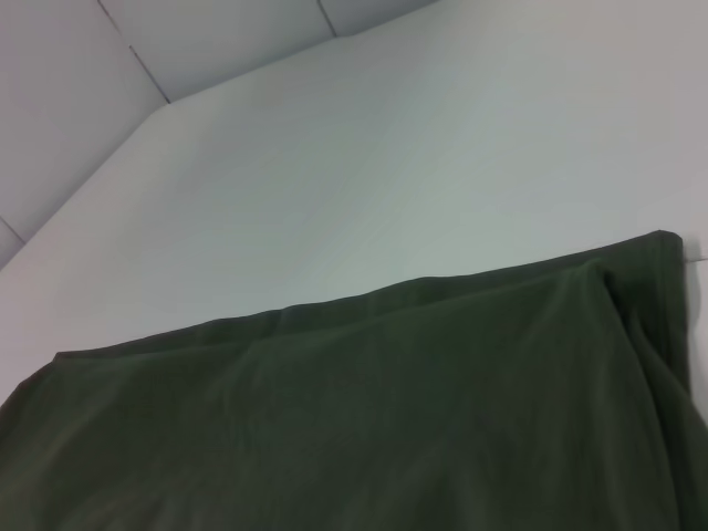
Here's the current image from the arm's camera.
**I need to know: is the shirt near column 355, row 420 over 70 cm from the camera? True or false?**
false

**Work out how far the shirt near column 355, row 420 is from the surface at column 547, row 176. I need it in cm. Reply in plain English.**
Straight-line distance, the shirt near column 355, row 420 to the surface at column 547, row 176: 22.1 cm.

**For this image, determine the depth of the surface at column 622, row 391. I need it in cm. Answer in a sentence.**
Seen from the camera, the surface at column 622, row 391 lies at a depth of 29.9 cm.

**Compute the depth of the surface at column 445, row 50 in camera coordinates. I need it in cm. Answer in a sentence.**
By my estimate, the surface at column 445, row 50 is 75.2 cm from the camera.

**Checking: how far is the surface at column 301, row 224 from my camera right now, in cm? Answer in a sentence.**
Along the camera's viewing axis, the surface at column 301, row 224 is 59.8 cm out.

**Compute the depth of the surface at column 153, row 318 in camera coordinates. I need it in cm. Answer in a sentence.**
The camera is separated from the surface at column 153, row 318 by 59.6 cm.

**Report the point-to-point distance between the surface at column 622, row 391 and the surface at column 153, row 318. I need it in cm. Answer in a sentence.**
Going straight from the surface at column 622, row 391 to the surface at column 153, row 318 covers 42.1 cm.

**Which is nearer in depth, the surface at column 344, row 357 or the surface at column 220, row 324? Answer in a sentence.**
Between the surface at column 344, row 357 and the surface at column 220, row 324, the one closer to the camera is the surface at column 344, row 357.

